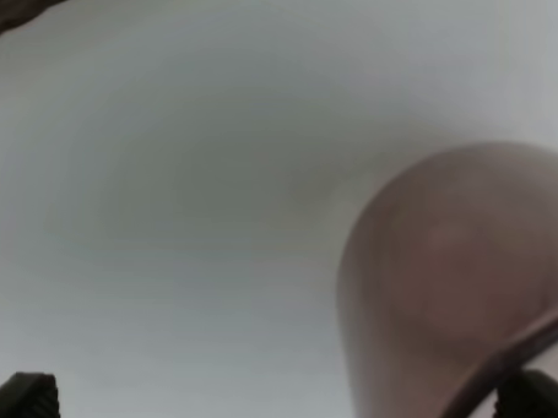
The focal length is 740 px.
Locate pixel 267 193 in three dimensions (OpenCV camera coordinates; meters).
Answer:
(-0.002, -0.004, 0.168)

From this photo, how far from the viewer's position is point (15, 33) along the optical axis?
158 millimetres

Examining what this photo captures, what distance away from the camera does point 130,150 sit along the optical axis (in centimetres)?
16.4

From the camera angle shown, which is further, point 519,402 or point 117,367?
point 117,367

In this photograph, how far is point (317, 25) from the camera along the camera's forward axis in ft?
0.538

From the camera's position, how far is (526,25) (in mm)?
168

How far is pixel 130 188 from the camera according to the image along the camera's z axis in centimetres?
16.5

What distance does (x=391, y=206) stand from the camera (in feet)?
0.569

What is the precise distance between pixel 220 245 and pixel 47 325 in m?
0.043

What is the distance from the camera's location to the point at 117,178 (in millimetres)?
165

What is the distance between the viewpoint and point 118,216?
0.166 meters

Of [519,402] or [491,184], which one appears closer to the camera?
[519,402]

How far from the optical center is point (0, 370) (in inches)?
6.61

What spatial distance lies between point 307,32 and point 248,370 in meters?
0.077

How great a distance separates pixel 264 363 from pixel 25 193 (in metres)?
0.066

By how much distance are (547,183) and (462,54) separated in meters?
0.035

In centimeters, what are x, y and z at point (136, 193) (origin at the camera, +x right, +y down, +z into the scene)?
(-3.2, -0.4, 16.5)

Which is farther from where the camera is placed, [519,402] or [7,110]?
[7,110]

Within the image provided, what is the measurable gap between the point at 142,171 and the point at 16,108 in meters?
0.030

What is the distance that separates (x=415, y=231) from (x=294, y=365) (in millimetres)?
42

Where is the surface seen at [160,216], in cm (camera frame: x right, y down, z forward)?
(-2.7, 0.2, 16.6)
